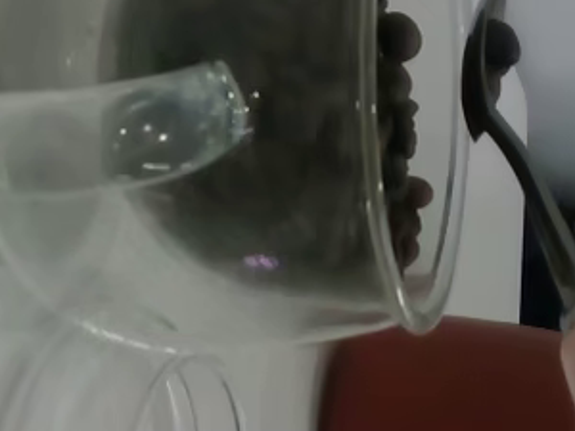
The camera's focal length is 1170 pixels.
[request] Locate the spoon bowl with one point.
[reply] (485, 50)
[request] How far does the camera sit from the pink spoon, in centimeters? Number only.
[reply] not in view
